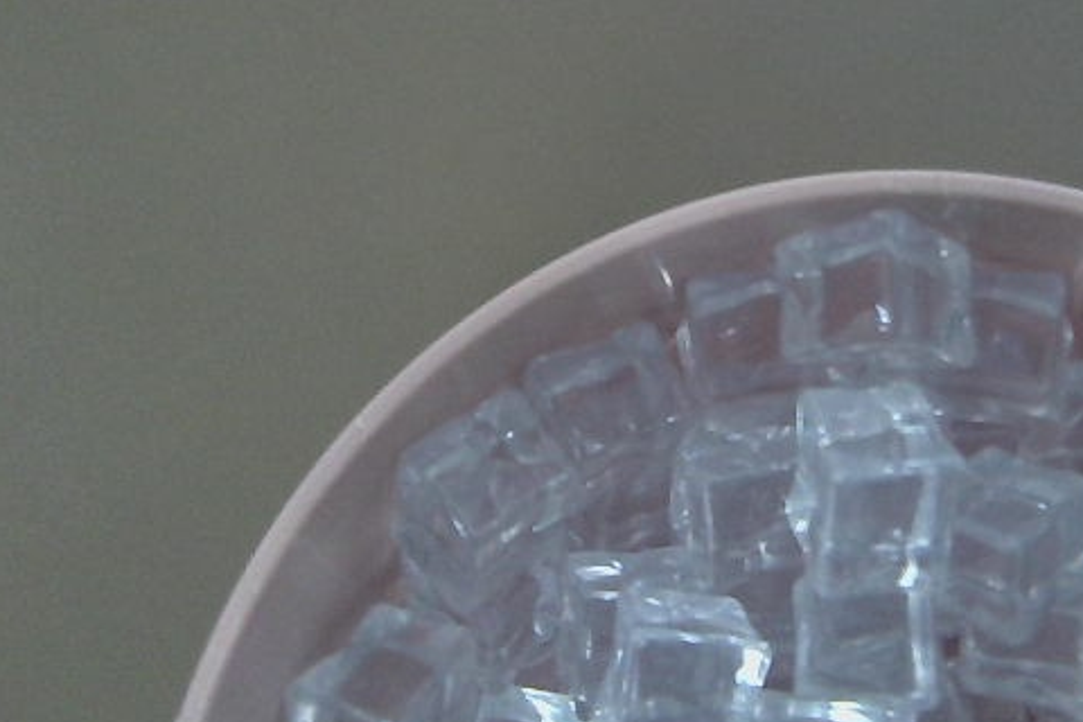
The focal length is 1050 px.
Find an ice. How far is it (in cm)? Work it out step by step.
Position in the image: (393, 693)
Opposite edges: (296, 680), (477, 680)
Size in the image = 477 − 296 = 181 px
Real size ≈ 2.7 cm
Depth = focal length × real size ÷ size in the image = 1050 × 2.7 ÷ 181 = 15.7 cm
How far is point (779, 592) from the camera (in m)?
0.168
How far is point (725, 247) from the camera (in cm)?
15.5
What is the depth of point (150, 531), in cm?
23.1
